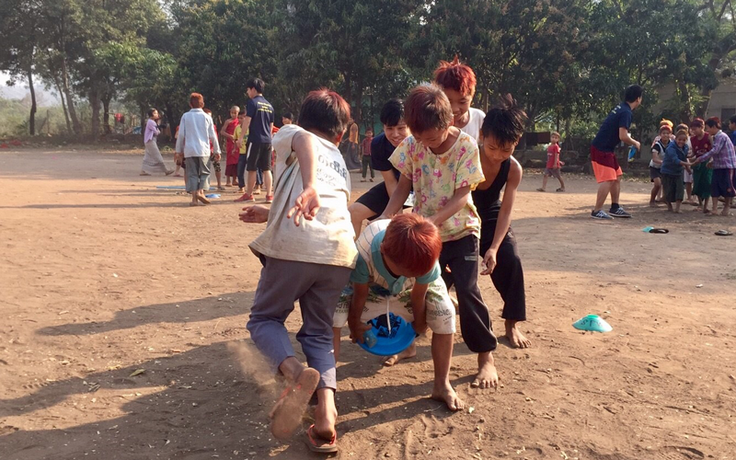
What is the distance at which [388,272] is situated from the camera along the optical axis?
2.98m

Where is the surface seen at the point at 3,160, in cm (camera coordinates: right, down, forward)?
(-1175, -224, 2062)

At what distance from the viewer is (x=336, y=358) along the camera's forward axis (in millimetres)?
3553

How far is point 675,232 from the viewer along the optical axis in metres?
8.82

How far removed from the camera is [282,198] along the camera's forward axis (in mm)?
2990

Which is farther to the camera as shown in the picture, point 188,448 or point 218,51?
point 218,51

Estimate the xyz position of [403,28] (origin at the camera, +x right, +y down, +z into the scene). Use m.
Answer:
(1.17, -6.66, 21.12)

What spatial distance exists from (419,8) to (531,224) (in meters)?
13.6

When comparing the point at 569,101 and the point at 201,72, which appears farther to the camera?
the point at 201,72

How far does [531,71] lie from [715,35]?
563 centimetres

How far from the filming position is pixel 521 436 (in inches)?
115

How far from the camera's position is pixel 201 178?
10227 millimetres

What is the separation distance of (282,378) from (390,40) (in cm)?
1974

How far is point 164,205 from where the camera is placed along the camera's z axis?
1023cm

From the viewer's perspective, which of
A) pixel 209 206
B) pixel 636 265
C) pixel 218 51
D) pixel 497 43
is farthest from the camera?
pixel 218 51

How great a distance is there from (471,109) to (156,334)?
2.55 metres

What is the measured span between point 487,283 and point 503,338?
152cm

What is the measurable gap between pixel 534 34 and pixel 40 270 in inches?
695

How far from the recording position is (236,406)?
10.5ft

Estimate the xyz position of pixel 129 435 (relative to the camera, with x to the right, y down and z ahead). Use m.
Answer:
(-1.07, 0.92, 2.87)

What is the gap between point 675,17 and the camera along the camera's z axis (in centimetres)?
1956

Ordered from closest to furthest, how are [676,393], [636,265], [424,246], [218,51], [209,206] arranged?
[424,246], [676,393], [636,265], [209,206], [218,51]

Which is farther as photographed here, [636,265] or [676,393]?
[636,265]
